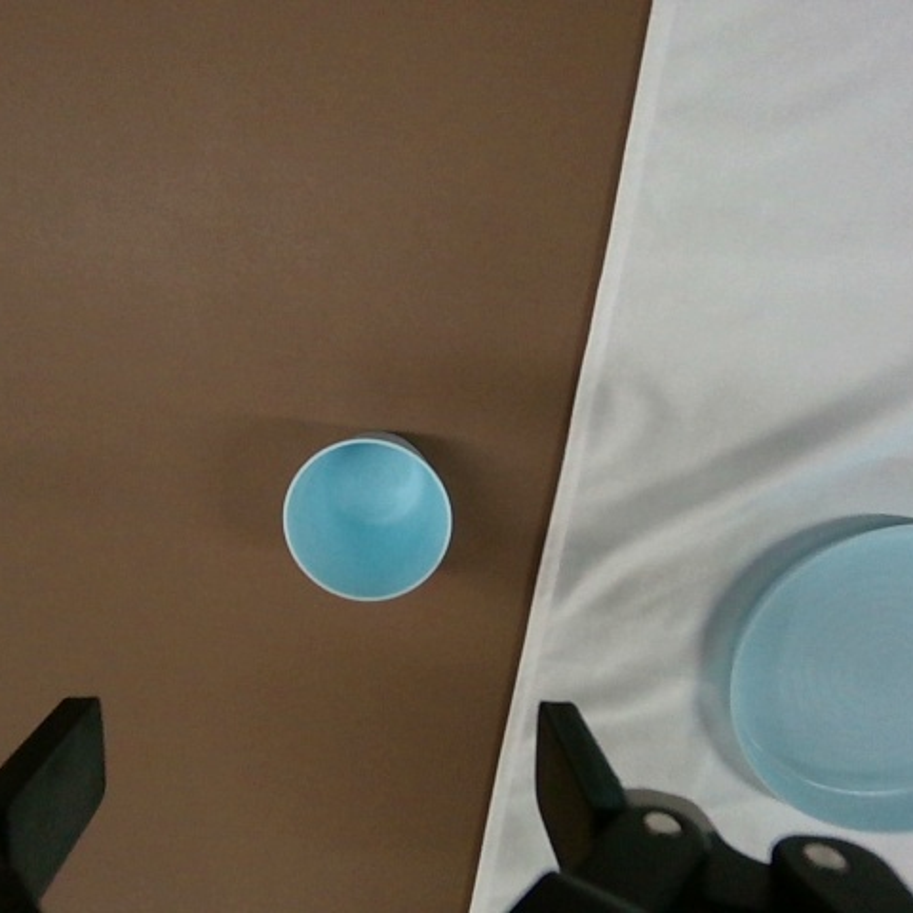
- Looking at this image, is the blue plate seen at [851, 651] placed to the right or the left of the blue cup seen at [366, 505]?
1) right
2) left
- 1)
- In this photo, would you say the blue cup is down or up from the blue plate seen at [851, 651]?
1) down
2) up
- 2)
